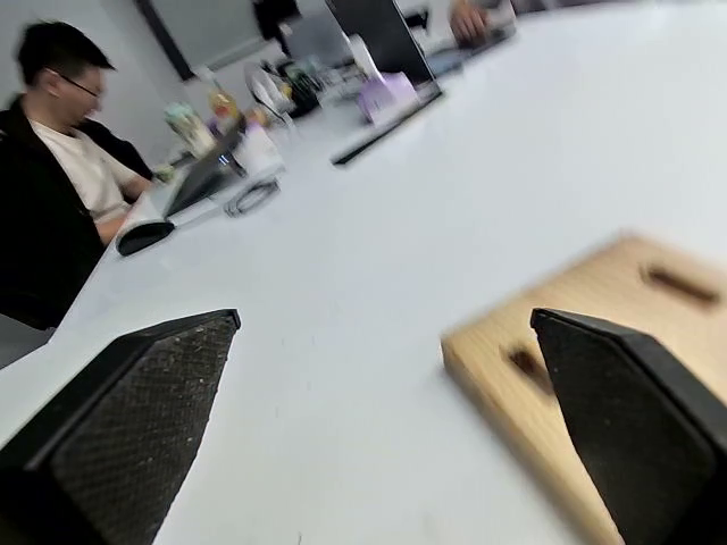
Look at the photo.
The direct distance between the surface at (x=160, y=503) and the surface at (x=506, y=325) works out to 6.9 inches.
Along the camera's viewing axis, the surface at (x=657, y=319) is 6.6 inches out.
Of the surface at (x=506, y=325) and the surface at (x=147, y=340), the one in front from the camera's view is the surface at (x=147, y=340).
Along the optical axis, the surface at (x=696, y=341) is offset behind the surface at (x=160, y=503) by 3.4 inches.
